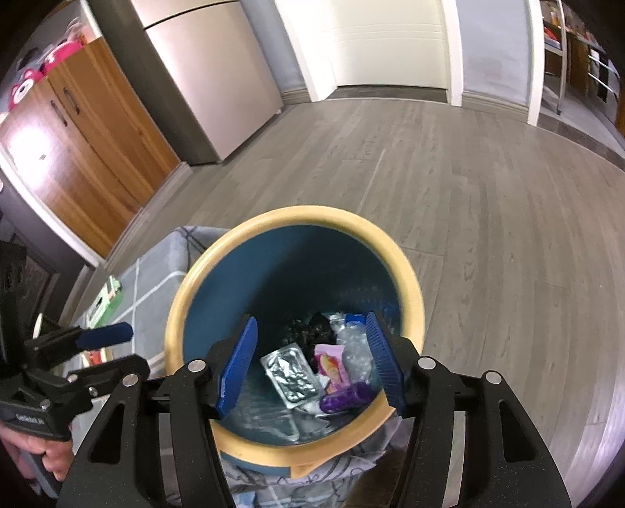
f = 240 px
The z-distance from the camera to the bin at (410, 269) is 7 inches.
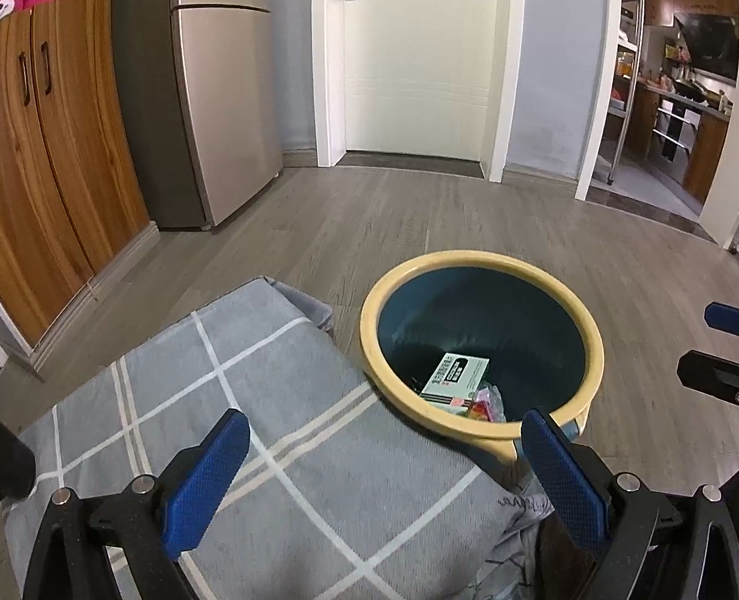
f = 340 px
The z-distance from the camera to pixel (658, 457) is 16 inches.
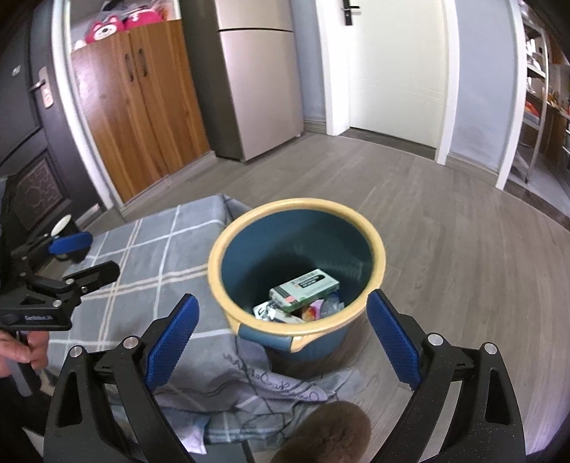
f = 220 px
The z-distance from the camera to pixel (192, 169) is 46 inches.
